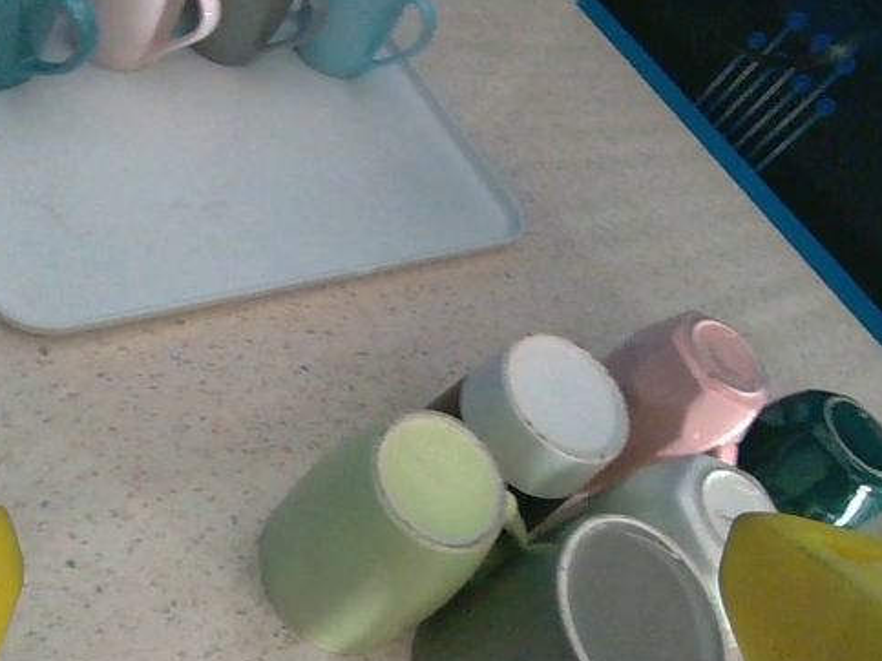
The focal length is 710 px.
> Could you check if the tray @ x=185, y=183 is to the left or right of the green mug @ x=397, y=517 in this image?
Left
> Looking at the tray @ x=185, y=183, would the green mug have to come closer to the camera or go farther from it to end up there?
Farther
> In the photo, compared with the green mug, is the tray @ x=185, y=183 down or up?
Up
